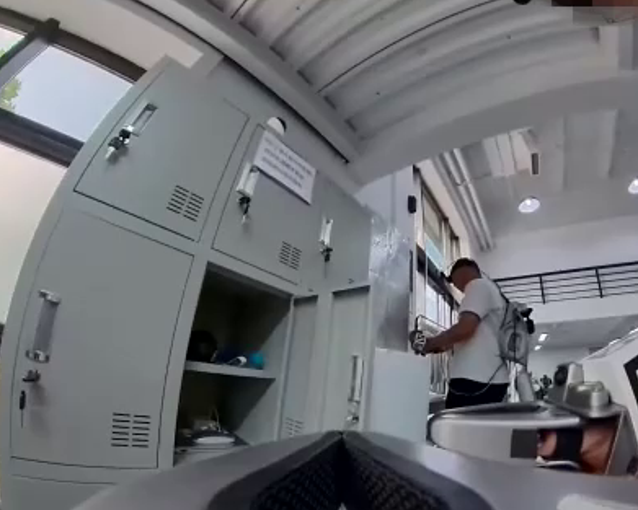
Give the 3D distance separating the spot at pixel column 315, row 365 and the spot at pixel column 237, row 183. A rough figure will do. About 48 cm
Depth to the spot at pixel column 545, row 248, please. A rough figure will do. About 450 cm
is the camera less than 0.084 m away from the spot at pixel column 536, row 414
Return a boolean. False
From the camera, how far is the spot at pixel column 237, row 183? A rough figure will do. About 61 cm
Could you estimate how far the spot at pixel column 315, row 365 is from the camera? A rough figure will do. About 51 cm
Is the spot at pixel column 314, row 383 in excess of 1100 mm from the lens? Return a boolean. False
